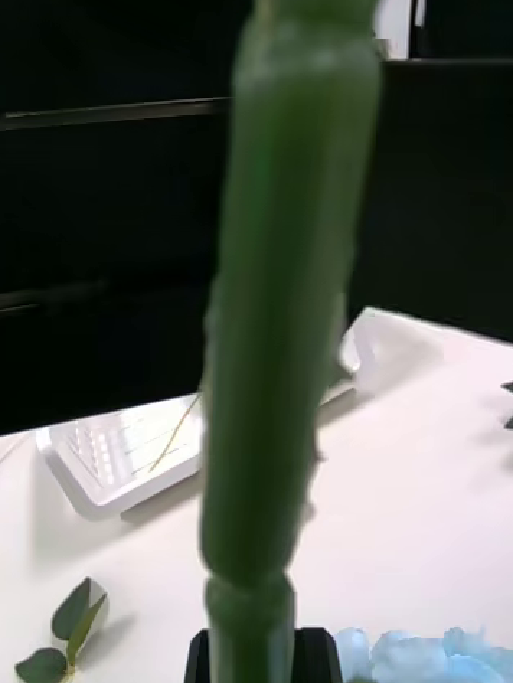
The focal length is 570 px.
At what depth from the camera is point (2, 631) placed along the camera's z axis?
1.744 ft

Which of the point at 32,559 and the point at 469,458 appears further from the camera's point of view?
the point at 32,559

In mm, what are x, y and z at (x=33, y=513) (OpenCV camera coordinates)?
(-273, 211, 682)

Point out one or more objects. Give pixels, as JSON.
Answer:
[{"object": "stem", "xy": [274, 335]}]

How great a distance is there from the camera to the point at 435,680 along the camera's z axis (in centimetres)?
26.8

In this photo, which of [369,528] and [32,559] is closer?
[369,528]

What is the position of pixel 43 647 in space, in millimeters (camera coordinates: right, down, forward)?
(-192, 278, 497)

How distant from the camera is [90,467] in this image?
65.0 centimetres

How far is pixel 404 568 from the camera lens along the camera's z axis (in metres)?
0.439

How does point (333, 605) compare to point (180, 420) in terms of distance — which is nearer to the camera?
point (333, 605)

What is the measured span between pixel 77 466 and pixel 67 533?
0.088 metres

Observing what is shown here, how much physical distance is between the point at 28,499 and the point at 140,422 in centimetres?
17.1

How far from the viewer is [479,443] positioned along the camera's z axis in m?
0.527

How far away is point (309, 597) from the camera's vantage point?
0.447 meters

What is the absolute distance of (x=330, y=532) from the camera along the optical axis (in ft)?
1.628

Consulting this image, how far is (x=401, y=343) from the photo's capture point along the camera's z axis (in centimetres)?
71.6

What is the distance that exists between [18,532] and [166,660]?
307 mm

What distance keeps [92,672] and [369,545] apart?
254mm
